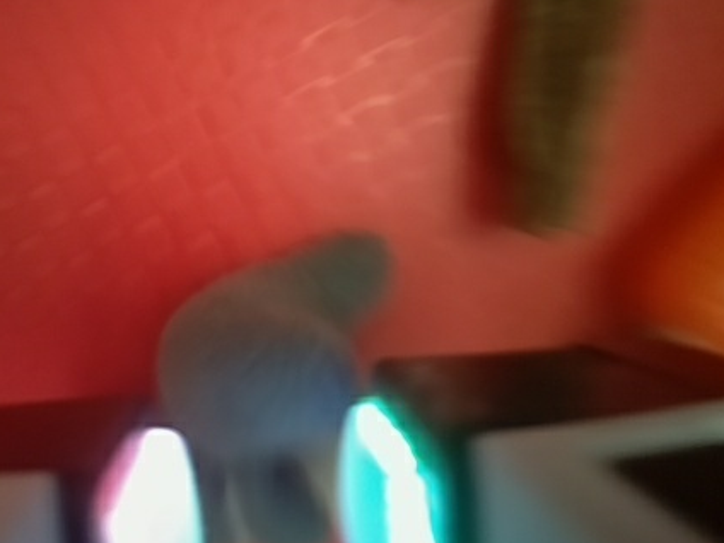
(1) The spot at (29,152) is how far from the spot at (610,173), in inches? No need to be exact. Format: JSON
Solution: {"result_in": 5}
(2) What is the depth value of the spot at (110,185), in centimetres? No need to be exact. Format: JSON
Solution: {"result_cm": 11}
